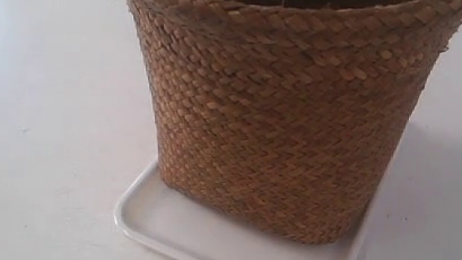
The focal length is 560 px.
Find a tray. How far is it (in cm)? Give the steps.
Position in the image: (223, 243)
Endpoints: (115, 221), (361, 258)
Size in the image = √((361 - 115)² + (258 - 221)²) = 249 px
Physical size ≈ 19.8 cm
Depth = focal length · physical size / size in the image = 560 · 19.8 / 249 = 44.5 cm
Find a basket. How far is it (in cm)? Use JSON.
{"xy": [302, 96], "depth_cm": 30.7}
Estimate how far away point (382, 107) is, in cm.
32.8
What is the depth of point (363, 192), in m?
0.413
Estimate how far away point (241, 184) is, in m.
0.398
